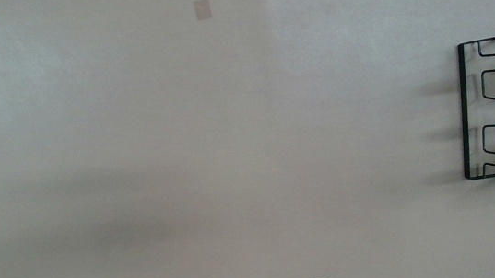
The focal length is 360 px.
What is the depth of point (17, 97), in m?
0.579
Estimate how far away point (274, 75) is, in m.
0.575
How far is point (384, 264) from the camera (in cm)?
63.0
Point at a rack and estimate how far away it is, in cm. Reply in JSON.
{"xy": [490, 62], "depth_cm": 57.3}
